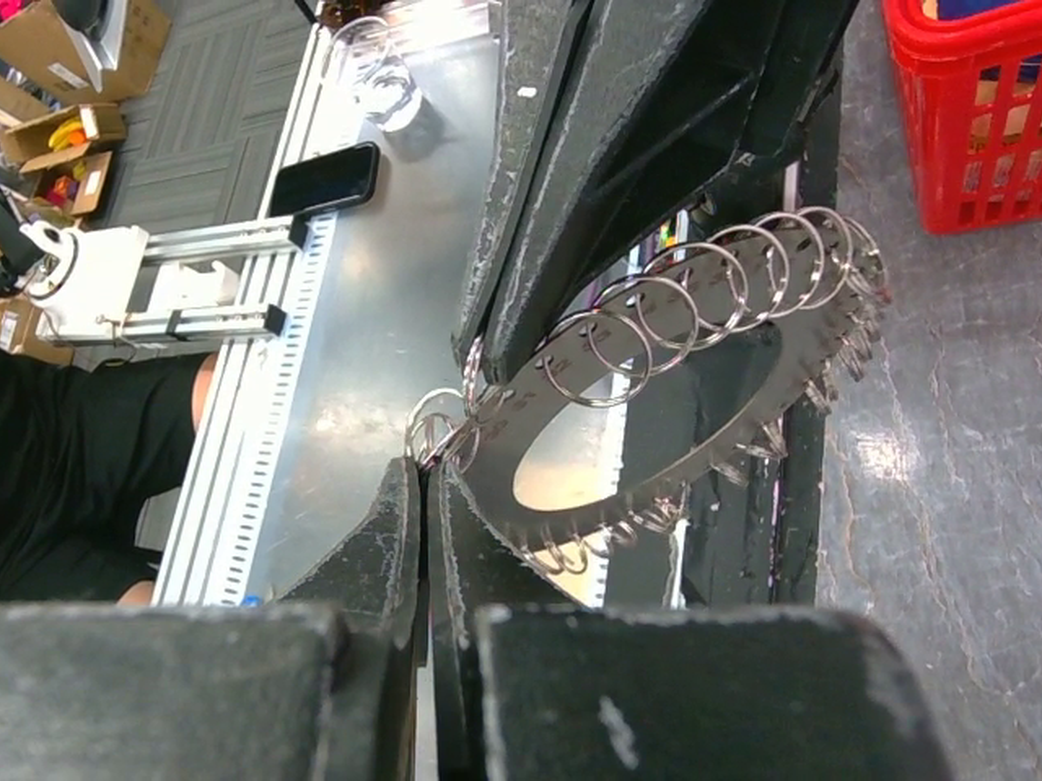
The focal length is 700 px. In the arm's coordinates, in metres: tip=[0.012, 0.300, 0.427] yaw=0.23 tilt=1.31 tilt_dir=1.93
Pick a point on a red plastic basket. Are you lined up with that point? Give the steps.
Red plastic basket: pixel (1015, 72)
Going straight down, the gripper lands at: (698, 617)
Error right in the image ≈ 0.203 m
Error up in the image ≈ 0.221 m
Image right, in the arm's axes = (cos(yaw), sin(yaw)) = (cos(0.23), sin(0.23)) = (0.974, 0.228)
Image up, in the arm's axes = (-sin(yaw), cos(yaw)) = (-0.228, 0.974)
Move = error right × image right + error up × image up = 0.203 × (0.974, 0.228) + 0.221 × (-0.228, 0.974) = (0.147, 0.262) m
New position = tip + move = (0.012, 0.300) + (0.147, 0.262) = (0.159, 0.562) m
Distance to move = √(0.147² + 0.262²) = 0.300 m
Lined up (within 0.02 m)? 0.300 ≥ 0.02, so no
